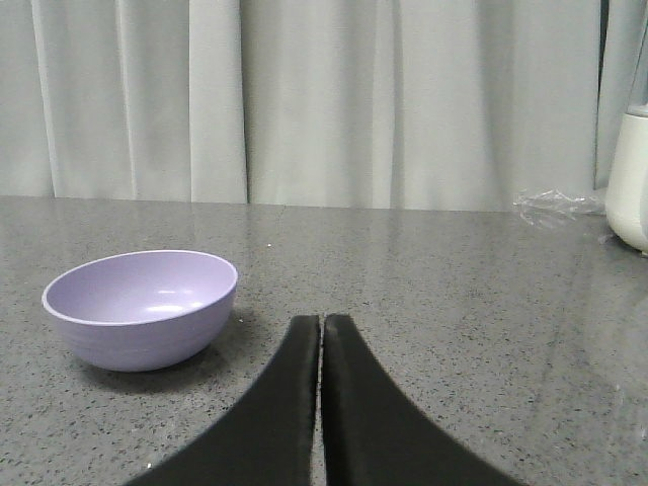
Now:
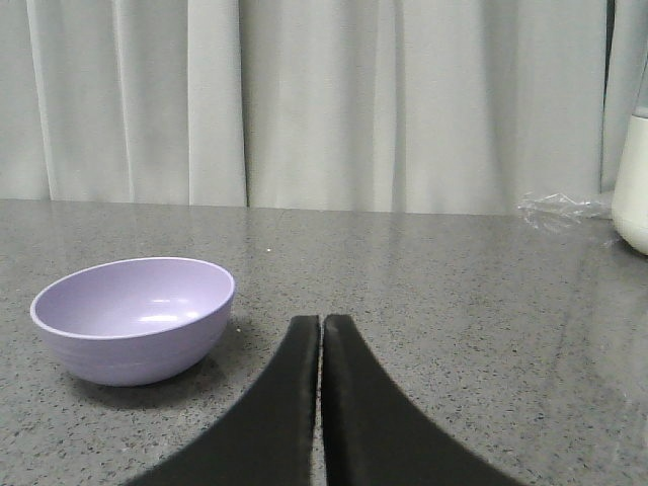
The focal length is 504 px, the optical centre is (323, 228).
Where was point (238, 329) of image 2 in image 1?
[240, 320]
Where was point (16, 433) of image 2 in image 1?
[30, 416]
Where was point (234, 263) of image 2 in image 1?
[235, 258]
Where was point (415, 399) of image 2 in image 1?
[411, 384]
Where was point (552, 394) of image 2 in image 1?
[542, 379]
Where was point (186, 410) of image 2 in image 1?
[192, 394]
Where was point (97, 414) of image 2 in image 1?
[107, 398]
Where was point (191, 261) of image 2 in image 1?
[195, 254]
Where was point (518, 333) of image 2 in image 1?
[511, 323]
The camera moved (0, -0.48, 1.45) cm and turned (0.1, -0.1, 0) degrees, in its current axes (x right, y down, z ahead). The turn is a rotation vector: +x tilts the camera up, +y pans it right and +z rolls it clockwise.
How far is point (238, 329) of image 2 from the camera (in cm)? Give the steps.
In image 1: (240, 320)
Lens distortion: small
Corrected for the turn = (240, 320) rotated by (-0.1, 0.1, 0) degrees = (241, 321)
Parallax in y = 321 − 329 = -8 px, too small to triangulate
Estimated depth ≈ 42.4 cm
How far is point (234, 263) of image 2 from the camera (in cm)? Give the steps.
In image 1: (235, 258)
Lens distortion: small
Corrected for the turn = (235, 258) rotated by (-0.1, 0.1, 0) degrees = (236, 259)
Parallax in y = 259 − 263 = -4 px, too small to triangulate
Estimated depth ≈ 57.5 cm
